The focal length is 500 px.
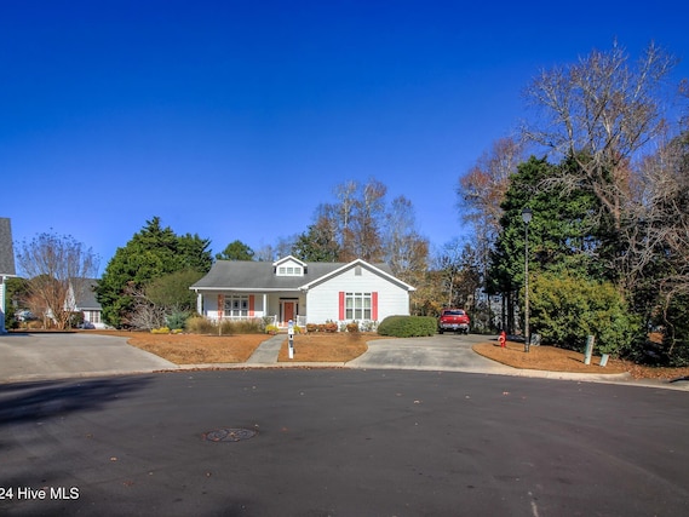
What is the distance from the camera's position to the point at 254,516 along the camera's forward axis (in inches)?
180

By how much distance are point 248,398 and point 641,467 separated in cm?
765

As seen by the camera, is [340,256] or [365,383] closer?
[365,383]

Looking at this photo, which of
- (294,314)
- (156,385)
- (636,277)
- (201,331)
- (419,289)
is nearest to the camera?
(156,385)

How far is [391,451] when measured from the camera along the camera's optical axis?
685 cm

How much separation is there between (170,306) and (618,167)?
30.2 metres

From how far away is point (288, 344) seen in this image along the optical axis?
74.8ft

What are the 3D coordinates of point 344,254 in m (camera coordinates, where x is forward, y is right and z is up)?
(56.92, 0.01, 0.40)

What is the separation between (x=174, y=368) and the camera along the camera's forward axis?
1854 centimetres

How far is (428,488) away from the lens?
5.37 meters

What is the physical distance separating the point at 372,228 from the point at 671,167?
1421 inches

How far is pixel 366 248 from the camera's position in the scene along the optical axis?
55552mm

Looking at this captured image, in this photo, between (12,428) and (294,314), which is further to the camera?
(294,314)

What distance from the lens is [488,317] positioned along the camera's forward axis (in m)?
45.9

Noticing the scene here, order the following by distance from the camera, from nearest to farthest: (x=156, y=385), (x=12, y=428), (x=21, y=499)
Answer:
1. (x=21, y=499)
2. (x=12, y=428)
3. (x=156, y=385)

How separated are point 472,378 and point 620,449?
9.22 metres

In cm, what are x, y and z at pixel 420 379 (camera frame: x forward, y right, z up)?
(1557, 239, -378)

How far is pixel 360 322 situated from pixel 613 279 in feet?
52.5

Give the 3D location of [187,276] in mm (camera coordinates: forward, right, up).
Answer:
(38099, -11887, -1379)

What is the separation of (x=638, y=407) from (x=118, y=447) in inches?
409

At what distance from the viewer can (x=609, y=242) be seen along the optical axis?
26690 mm

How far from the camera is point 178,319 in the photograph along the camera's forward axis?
30.5m

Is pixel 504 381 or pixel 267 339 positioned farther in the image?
pixel 267 339
